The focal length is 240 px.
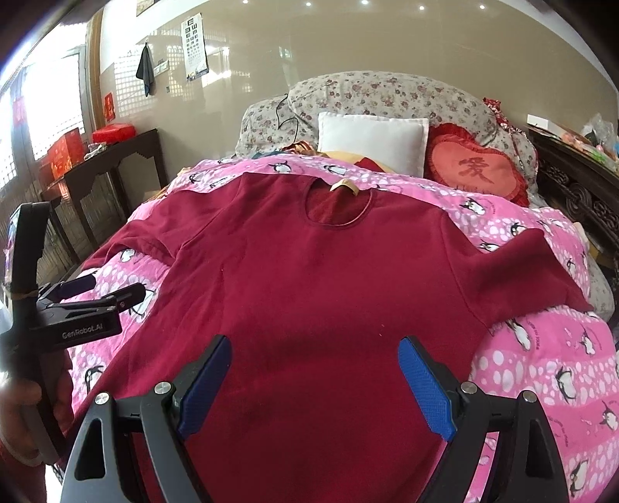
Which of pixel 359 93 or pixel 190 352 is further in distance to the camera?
pixel 359 93

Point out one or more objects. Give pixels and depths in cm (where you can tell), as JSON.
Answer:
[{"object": "dark side table", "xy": [112, 163]}, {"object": "white pillow", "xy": [371, 143], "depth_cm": 68.7}, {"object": "red heart cushion", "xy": [476, 170], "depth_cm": 59.7}]

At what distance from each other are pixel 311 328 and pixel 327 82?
97.9 centimetres

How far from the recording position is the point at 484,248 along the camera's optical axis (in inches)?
10.58

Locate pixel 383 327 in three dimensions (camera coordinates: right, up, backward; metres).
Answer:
(0.065, -0.047, -0.202)

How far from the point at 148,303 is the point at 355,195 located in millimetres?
327

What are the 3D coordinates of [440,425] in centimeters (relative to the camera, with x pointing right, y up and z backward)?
(4.5, -5.2, -6.2)

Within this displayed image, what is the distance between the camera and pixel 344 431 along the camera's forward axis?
0.150m

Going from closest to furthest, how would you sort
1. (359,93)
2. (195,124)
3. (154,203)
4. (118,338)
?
(118,338)
(154,203)
(359,93)
(195,124)

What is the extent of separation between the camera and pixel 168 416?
0.184ft

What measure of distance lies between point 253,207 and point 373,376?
10.35 inches

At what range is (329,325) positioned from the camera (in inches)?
8.47

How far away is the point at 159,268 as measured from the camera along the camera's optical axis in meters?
0.304

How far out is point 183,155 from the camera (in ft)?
4.561

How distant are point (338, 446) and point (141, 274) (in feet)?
1.098

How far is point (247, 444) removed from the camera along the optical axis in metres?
0.144

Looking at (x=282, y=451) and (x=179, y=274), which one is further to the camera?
(x=179, y=274)

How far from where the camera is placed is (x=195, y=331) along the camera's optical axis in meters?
0.225
